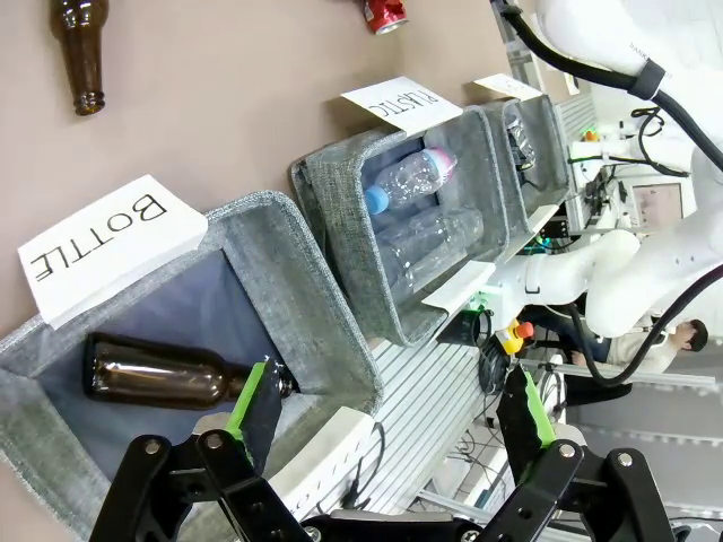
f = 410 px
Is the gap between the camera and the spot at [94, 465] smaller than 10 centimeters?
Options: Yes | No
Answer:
No
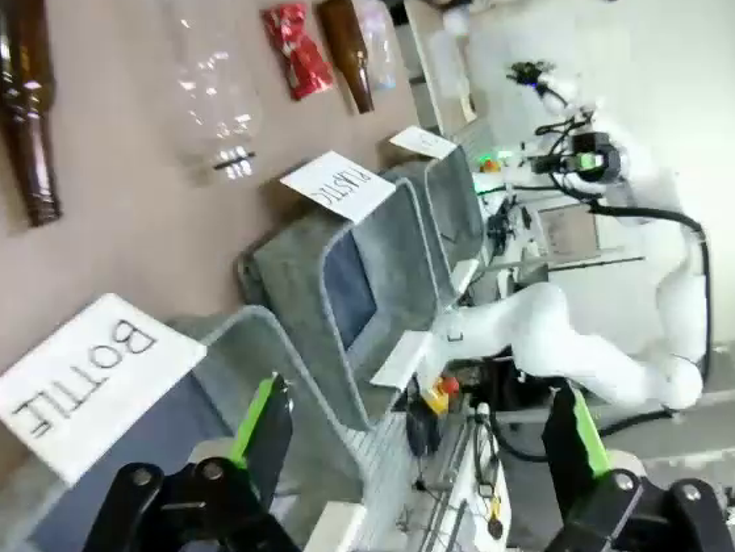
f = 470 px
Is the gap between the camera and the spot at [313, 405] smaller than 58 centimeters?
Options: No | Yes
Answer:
Yes
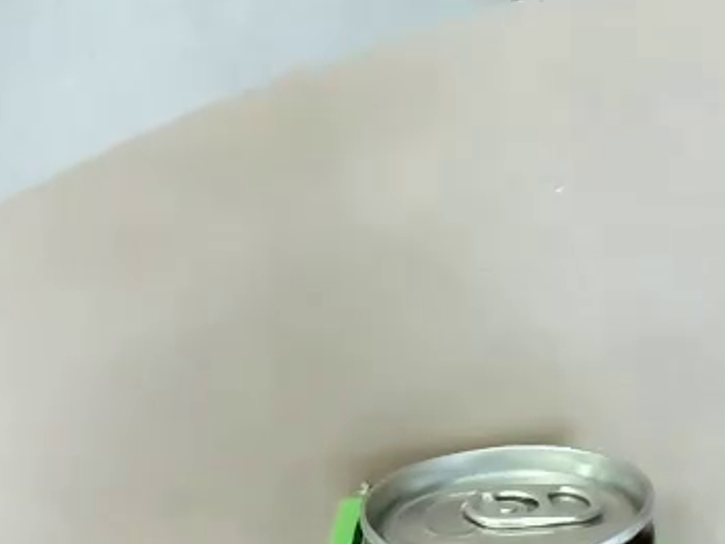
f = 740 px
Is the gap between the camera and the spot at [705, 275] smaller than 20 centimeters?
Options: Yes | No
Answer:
Yes
